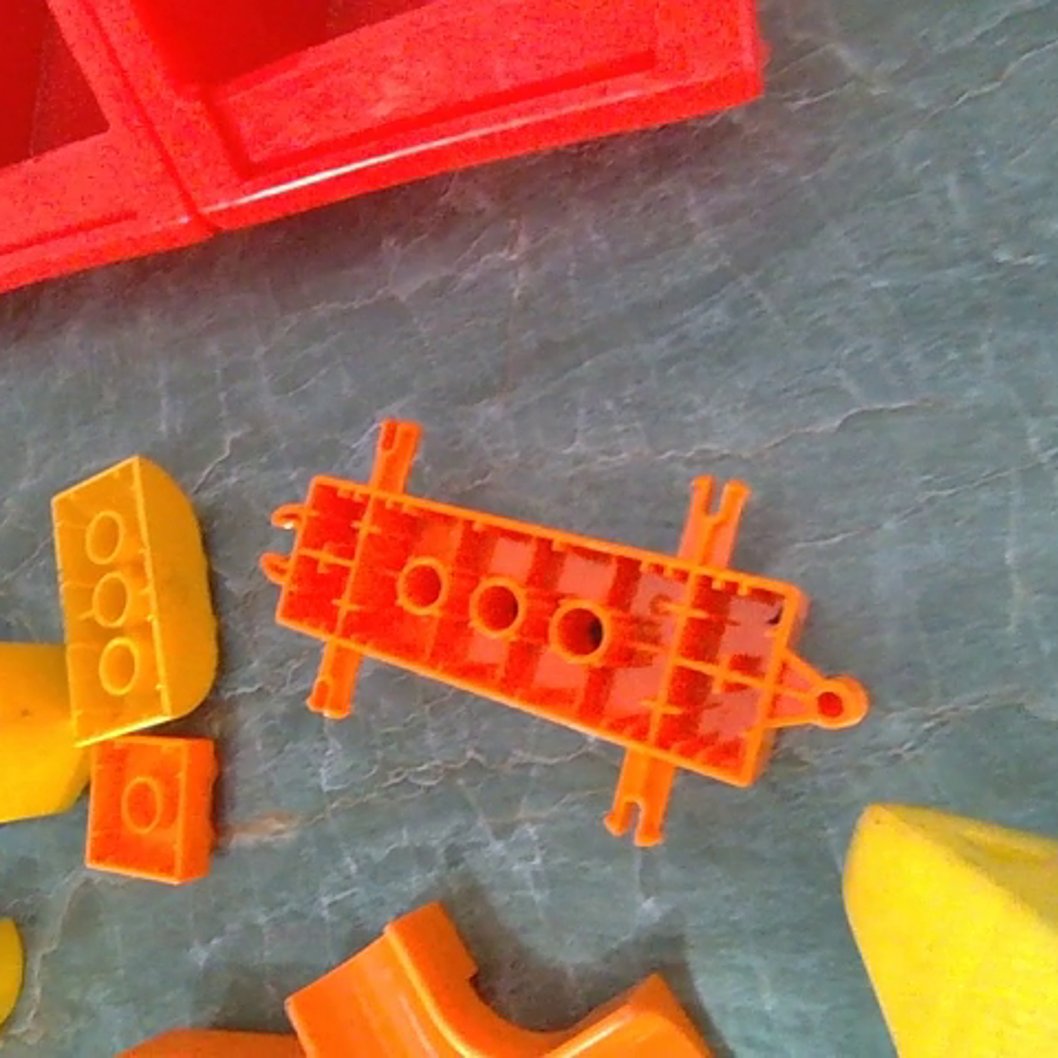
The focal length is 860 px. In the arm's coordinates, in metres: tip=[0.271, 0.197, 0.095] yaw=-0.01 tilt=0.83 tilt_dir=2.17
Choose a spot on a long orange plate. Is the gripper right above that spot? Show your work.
Long orange plate: pixel (569, 629)
Where the gripper would land: (602, 793)
Gap right in the image: about -0.005 m
Gap up in the image: about 0.027 m
Image right, in the arm's axes = (cos(yaw), sin(yaw)) = (cos(-0.01), sin(-0.01)) = (1.000, -0.010)
Image up, in the arm's axes = (-sin(yaw), cos(yaw)) = (0.010, 1.000)
Move = gap right * image right + gap up * image up = -0.005 * (1.000, -0.010) + 0.027 * (0.010, 1.000) = (-0.005, 0.027) m
New position = tip + move = (0.271, 0.197) + (-0.005, 0.027) = (0.266, 0.224) m
Distance to move = sqrt((-0.005)^2 + 0.027^2) = 0.027 m
Lined up (within 0.02 m)? 0.027 >= 0.02, so no
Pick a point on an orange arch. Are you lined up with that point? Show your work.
Orange arch: pixel (430, 1003)
Where the gripper would land: (602, 793)
Gap right in the image: about -0.036 m
Gap up in the image: about -0.039 m
Image right, in the arm's axes = (cos(yaw), sin(yaw)) = (cos(-0.01), sin(-0.01)) = (1.000, -0.010)
Image up, in the arm's axes = (-sin(yaw), cos(yaw)) = (0.010, 1.000)
Move = gap right * image right + gap up * image up = -0.036 * (1.000, -0.010) + (-0.039) * (0.010, 1.000) = (-0.036, -0.039) m
New position = tip + move = (0.271, 0.197) + (-0.036, -0.039) = (0.235, 0.158) m
Distance to move = sqrt((-0.036)^2 + (-0.039)^2) = 0.053 m
Lined up (within 0.02 m)? 0.053 >= 0.02, so no
